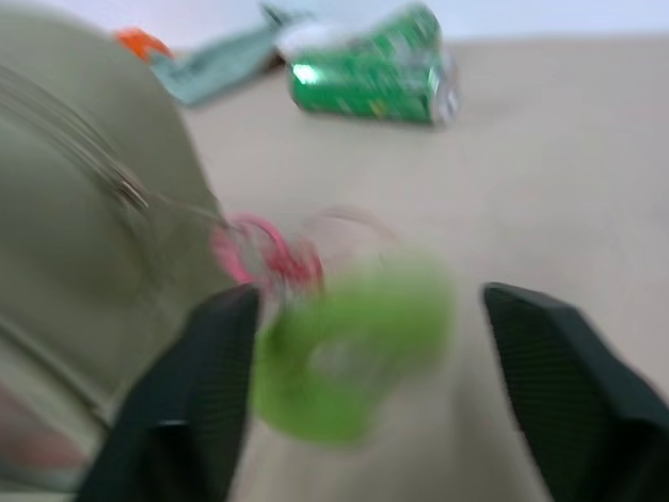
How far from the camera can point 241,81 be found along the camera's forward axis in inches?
19.30

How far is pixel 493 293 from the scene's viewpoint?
10.4 centimetres

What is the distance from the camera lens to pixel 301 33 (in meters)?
0.48

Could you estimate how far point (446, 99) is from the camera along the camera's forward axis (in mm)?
355

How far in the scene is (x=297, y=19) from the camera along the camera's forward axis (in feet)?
1.81

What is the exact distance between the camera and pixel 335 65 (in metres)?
0.37

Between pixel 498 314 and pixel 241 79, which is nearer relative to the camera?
pixel 498 314

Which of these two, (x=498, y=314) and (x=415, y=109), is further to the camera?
(x=415, y=109)

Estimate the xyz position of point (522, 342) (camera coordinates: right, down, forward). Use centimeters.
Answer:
(3.9, 1.9, 8.6)

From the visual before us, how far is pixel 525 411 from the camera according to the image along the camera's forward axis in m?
0.08

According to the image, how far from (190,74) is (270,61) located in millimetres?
107

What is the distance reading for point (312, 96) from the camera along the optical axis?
0.39 m

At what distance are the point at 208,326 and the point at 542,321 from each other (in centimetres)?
6.2

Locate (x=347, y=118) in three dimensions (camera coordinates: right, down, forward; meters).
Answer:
(0.012, -0.125, 0.398)

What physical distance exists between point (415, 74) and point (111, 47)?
266 millimetres

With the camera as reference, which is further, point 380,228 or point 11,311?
point 380,228
